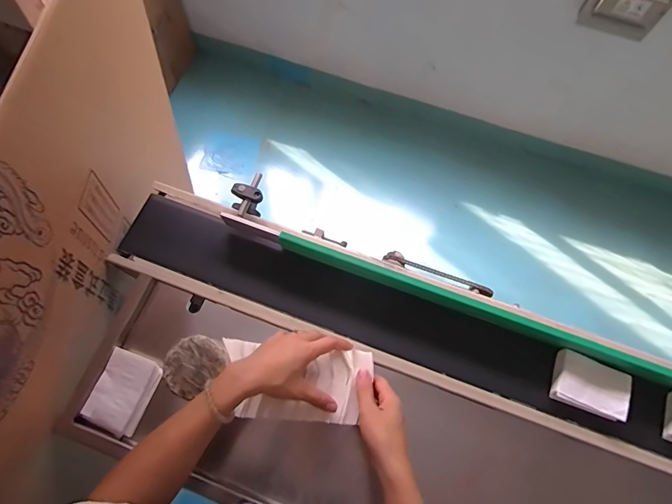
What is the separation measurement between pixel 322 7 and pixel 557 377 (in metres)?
1.771

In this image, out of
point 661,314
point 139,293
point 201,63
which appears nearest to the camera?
point 139,293

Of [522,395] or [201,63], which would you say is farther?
[201,63]

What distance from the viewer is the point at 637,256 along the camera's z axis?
69.57 inches

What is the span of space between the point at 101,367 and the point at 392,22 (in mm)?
1773

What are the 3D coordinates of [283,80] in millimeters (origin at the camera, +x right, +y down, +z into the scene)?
(-271, -877, 1978)

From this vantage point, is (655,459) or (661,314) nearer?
(655,459)

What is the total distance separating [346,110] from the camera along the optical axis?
2033 millimetres

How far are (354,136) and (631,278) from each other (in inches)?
57.13

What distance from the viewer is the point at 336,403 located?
0.520 meters

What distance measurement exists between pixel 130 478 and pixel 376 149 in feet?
6.188

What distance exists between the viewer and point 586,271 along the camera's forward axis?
5.562 feet

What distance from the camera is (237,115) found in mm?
2031

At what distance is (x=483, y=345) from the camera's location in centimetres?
67.6

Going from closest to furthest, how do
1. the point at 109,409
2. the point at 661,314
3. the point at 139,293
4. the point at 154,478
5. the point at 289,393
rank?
the point at 154,478
the point at 289,393
the point at 109,409
the point at 139,293
the point at 661,314

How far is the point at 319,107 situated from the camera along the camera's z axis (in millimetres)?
2045

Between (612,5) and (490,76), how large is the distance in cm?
61.6

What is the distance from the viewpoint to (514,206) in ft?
5.986

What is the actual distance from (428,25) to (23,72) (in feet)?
5.573

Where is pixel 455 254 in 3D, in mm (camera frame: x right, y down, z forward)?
(560, 10, 1799)

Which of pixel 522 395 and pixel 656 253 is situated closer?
pixel 522 395

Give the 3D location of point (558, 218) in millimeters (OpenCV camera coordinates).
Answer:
(1025, -153, 1779)

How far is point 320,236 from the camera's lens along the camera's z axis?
27.81 inches
